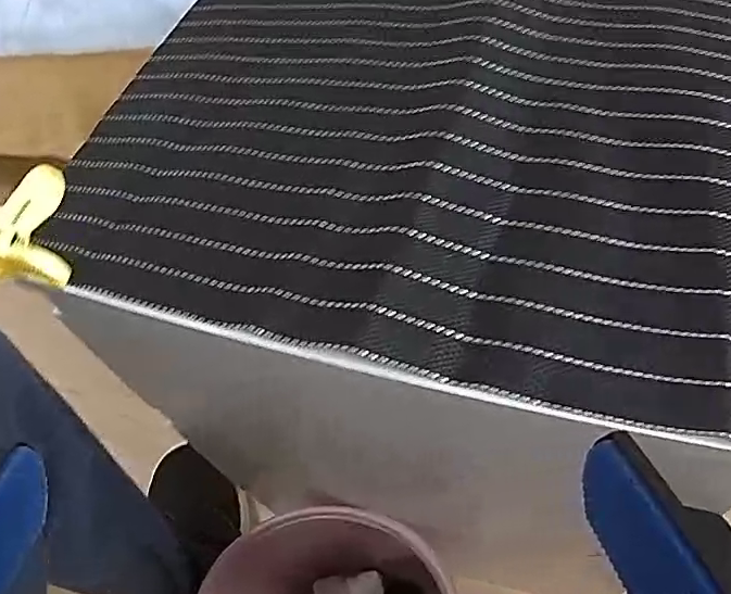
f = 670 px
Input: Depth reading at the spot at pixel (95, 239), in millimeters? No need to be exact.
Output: 335 mm
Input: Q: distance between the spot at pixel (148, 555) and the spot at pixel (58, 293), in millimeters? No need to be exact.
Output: 237 mm
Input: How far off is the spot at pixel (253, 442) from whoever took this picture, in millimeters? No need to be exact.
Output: 457 mm
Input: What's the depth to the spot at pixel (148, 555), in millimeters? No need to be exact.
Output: 462 mm
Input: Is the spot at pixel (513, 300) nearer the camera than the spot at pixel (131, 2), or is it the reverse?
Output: the spot at pixel (513, 300)
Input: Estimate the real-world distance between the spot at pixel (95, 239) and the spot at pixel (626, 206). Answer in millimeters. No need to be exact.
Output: 266 mm
